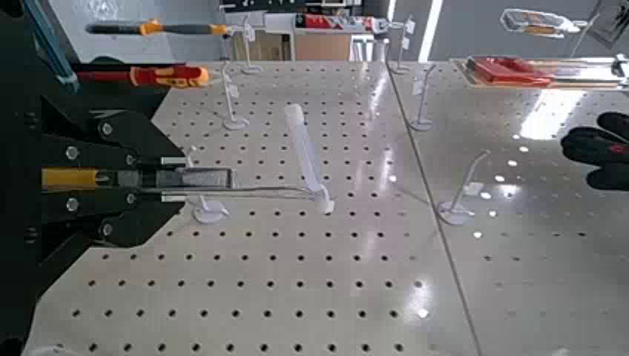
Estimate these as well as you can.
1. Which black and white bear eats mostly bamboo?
The giant panda
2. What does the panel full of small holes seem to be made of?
It seems to be made of painted metal.
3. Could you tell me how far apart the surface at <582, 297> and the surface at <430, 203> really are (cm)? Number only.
16.5
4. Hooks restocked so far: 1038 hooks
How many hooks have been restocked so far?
So far, 1038 hooks have been restocked.
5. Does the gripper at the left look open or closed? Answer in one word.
Closed
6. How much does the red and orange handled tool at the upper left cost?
Can't tell from the photo
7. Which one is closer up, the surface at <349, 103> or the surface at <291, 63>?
surface at <349, 103>
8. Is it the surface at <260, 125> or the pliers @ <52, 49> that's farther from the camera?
surface at <260, 125>
